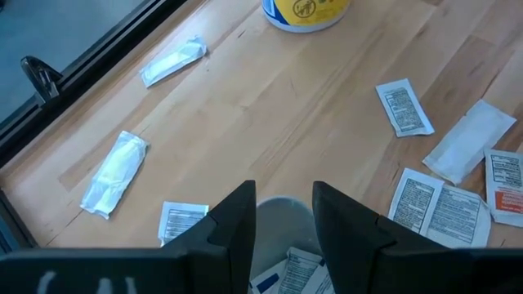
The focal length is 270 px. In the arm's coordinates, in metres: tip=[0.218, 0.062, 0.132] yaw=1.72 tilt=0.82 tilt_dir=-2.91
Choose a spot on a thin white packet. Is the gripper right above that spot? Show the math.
Thin white packet: pixel (113, 176)
Going straight down, the gripper lands at: (289, 232)
Error right in the image ≈ -0.180 m
Error up in the image ≈ 0.066 m
Image right, in the arm's axes = (cos(yaw), sin(yaw)) = (cos(1.72), sin(1.72)) = (-0.149, 0.989)
Image up, in the arm's axes = (-sin(yaw), cos(yaw)) = (-0.989, -0.149)
Move = error right × image right + error up × image up = -0.180 × (-0.149, 0.989) + 0.066 × (-0.989, -0.149) = (-0.038, -0.188) m
New position = tip + move = (0.218, 0.062) + (-0.038, -0.188) = (0.180, -0.126) m
Distance to move = √((-0.038)² + (-0.188)²) = 0.192 m
Lined up (within 0.02 m)? 0.192 ≥ 0.02, so no
